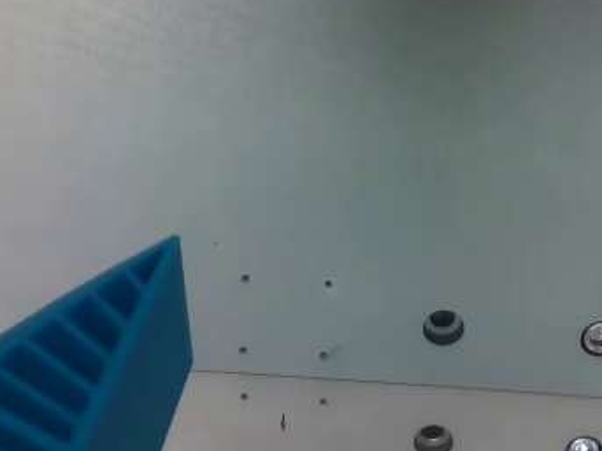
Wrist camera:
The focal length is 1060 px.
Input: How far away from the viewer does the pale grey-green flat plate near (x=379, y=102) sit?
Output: about 406mm
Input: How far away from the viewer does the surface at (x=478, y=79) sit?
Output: about 399mm
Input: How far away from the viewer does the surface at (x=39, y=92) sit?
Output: about 414mm
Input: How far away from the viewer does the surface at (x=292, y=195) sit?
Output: about 427mm
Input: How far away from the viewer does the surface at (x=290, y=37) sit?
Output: about 397mm
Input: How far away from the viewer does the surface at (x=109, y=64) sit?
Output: about 407mm
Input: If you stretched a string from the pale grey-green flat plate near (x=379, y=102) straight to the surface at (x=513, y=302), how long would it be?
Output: about 105mm
